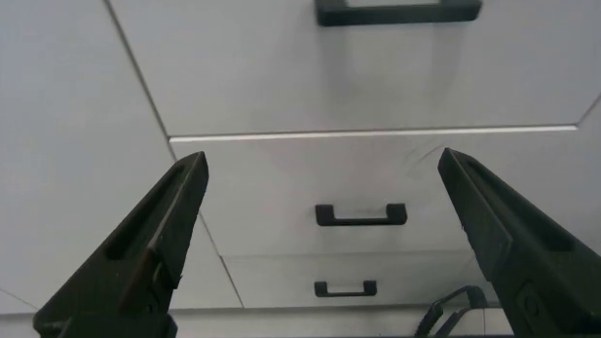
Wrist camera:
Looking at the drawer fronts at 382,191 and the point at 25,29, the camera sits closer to the point at 25,29.
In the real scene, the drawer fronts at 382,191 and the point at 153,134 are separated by 248 mm, point to point.
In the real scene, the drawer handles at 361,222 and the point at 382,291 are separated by 292 mm, point to point.
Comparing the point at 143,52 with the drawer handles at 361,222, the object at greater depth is the drawer handles at 361,222.
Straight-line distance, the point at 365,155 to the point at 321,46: 125 mm.
